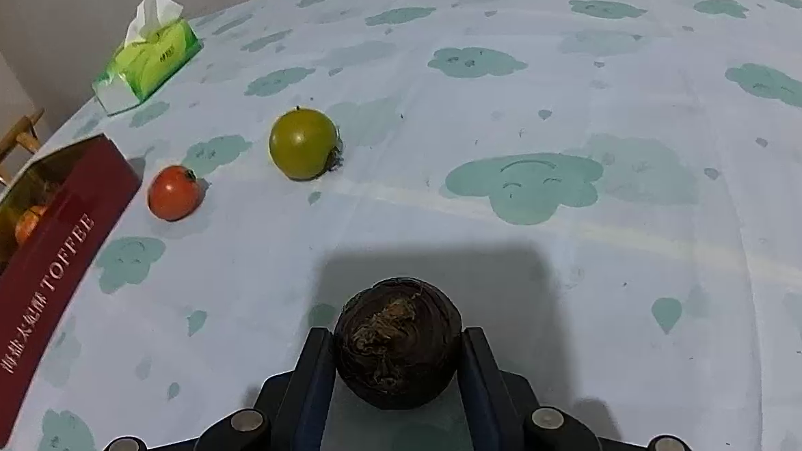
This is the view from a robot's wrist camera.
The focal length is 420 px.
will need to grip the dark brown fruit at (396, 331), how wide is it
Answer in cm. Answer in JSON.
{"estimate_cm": 3}

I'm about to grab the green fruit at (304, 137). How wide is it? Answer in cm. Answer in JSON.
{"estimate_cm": 4}

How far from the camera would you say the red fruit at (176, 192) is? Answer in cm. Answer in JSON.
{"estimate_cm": 22}

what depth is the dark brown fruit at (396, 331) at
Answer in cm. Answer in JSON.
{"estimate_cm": 11}

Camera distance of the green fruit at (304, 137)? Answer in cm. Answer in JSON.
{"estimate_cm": 20}

